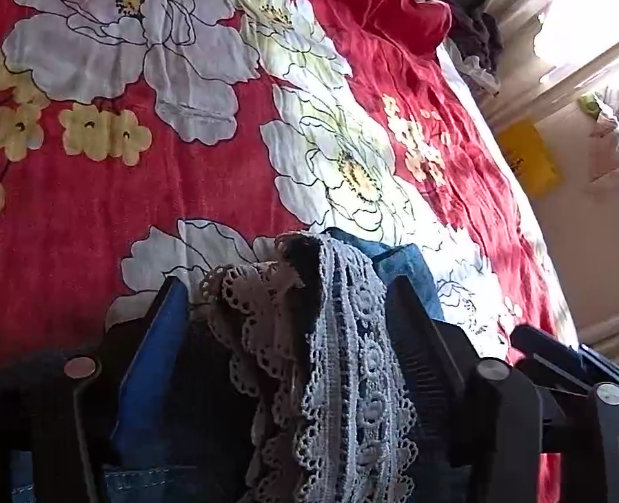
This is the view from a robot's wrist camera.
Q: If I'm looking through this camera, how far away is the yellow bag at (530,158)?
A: 1546 mm.
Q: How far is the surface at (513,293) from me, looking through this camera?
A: 405 mm.
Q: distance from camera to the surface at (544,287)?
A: 463 mm.
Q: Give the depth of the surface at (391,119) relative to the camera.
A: 376 mm.
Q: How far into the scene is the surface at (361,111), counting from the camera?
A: 335 mm.
